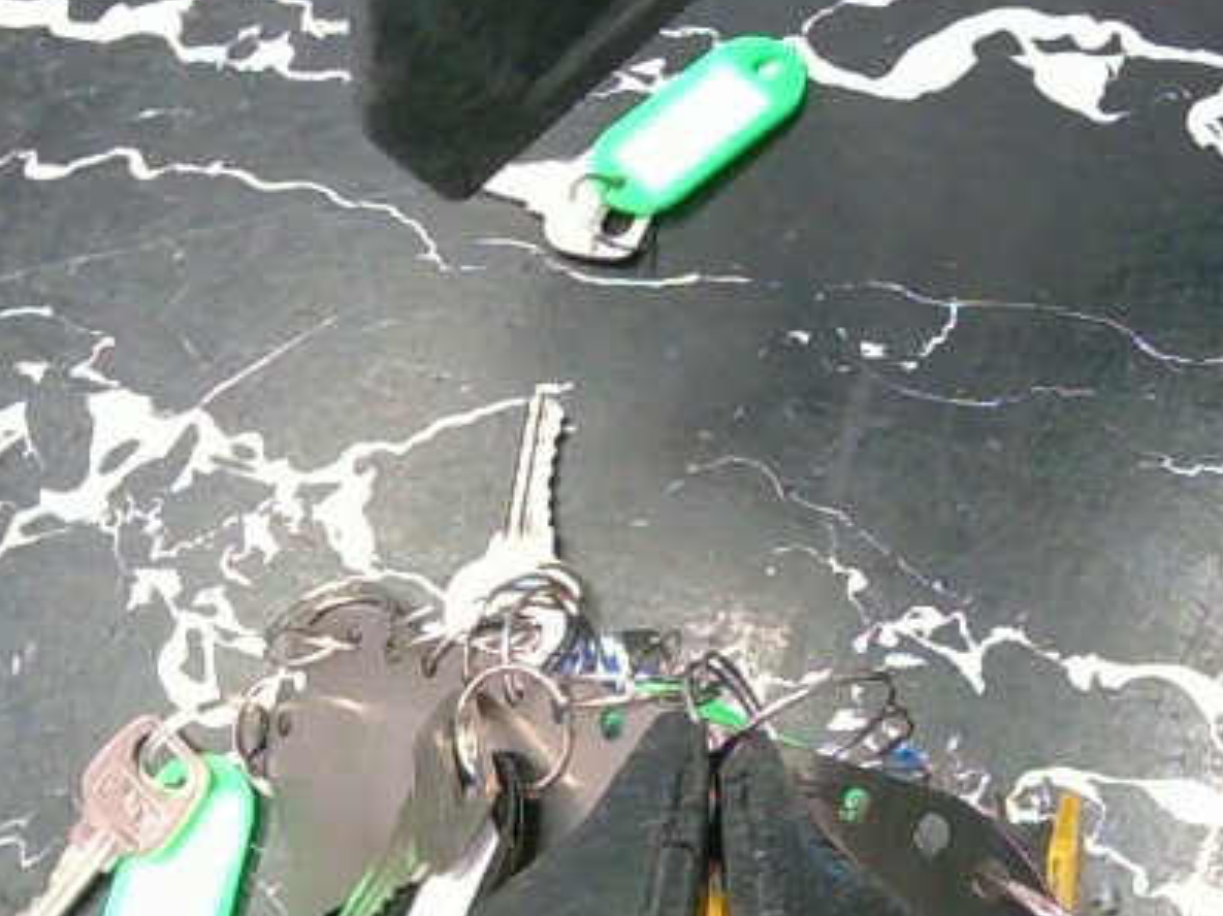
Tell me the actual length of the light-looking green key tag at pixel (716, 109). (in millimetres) around 49 mm
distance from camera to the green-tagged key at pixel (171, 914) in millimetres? around 223 mm
